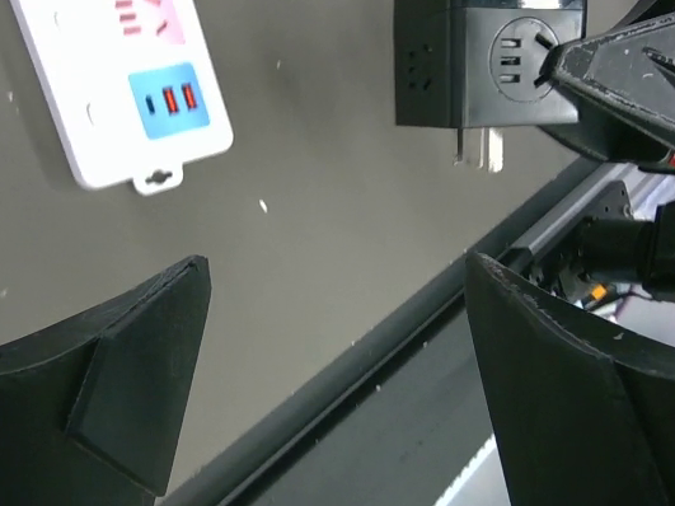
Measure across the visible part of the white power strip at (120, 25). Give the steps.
True size ≈ 8.0 cm
Endpoints: (32, 56), (192, 0)
Size in the image = sqrt((192 - 32)^2 + (56 - 0)^2) = 170 px
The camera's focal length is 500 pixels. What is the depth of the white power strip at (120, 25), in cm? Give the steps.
Depth = focal length * true size / size in the image = 500 * 8.0 / 170 = 23.5 cm
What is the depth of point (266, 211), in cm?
31.1
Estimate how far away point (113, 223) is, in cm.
26.0
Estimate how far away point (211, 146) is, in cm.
26.0
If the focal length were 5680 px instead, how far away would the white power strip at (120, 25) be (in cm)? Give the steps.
Depth = focal length * true size / size in the image = 5680 * 8.0 / 170 = 267.3 cm
